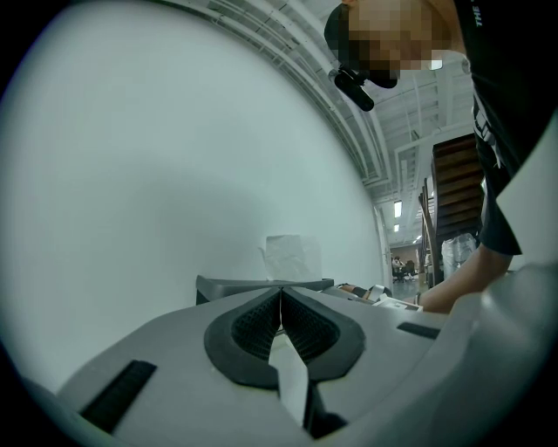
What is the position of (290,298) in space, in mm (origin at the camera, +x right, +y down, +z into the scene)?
(8, 56, 90)

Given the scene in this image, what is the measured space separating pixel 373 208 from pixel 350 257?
8.036 ft

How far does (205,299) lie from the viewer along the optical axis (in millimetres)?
168

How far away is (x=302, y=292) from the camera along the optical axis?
9.4cm

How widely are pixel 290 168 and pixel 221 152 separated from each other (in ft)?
0.805

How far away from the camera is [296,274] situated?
0.915ft

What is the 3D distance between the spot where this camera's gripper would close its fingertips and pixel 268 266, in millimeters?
178

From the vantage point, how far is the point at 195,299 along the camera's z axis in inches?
6.49

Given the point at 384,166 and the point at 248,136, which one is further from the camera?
the point at 384,166

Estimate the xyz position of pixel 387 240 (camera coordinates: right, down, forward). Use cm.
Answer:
(225.2, 36.4, 229.2)

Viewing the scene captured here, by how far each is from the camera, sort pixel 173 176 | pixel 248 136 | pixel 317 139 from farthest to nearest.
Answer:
1. pixel 317 139
2. pixel 248 136
3. pixel 173 176

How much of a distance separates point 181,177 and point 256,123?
11.95 inches

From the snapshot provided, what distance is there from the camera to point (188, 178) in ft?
0.637

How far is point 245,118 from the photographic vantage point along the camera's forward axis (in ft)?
1.057

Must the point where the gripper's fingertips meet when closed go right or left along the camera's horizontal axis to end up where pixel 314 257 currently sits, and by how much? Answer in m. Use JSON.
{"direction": "right", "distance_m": 0.070}

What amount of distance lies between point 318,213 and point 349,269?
16.03 inches

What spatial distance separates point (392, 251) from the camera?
202.03 inches

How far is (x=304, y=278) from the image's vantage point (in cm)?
27.8

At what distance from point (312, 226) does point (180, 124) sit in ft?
1.502

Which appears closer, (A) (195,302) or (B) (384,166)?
(A) (195,302)

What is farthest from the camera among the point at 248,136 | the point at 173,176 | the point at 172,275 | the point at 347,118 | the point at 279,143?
the point at 347,118

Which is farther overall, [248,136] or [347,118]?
[347,118]

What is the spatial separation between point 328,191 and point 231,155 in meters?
0.517

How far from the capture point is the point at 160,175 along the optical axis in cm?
16.0

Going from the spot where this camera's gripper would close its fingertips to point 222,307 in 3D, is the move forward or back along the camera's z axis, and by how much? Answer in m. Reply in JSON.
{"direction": "back", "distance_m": 0.040}

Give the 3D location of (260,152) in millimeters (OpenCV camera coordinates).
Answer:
(-54, -196, 337)

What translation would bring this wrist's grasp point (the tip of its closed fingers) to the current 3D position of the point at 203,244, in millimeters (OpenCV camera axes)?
(-132, -19, 86)
